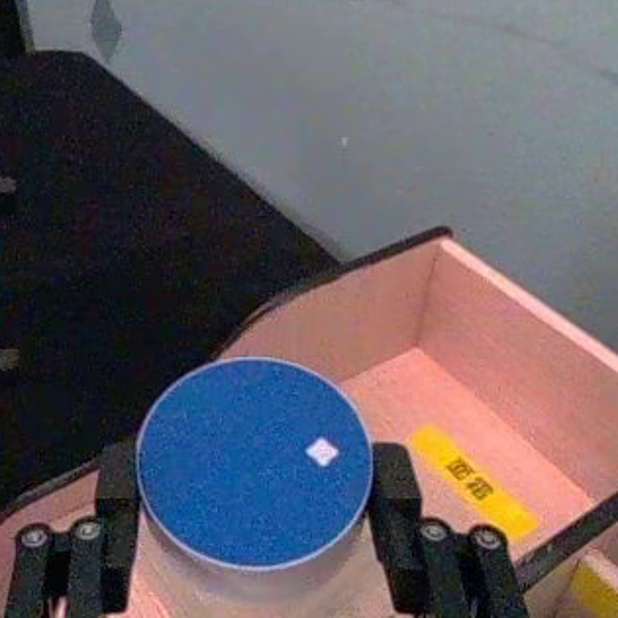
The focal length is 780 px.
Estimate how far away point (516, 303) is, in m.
0.259
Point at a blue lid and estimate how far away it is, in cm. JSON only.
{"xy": [248, 462], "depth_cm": 15.4}
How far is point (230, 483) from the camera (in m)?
0.152
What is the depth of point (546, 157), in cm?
34.5
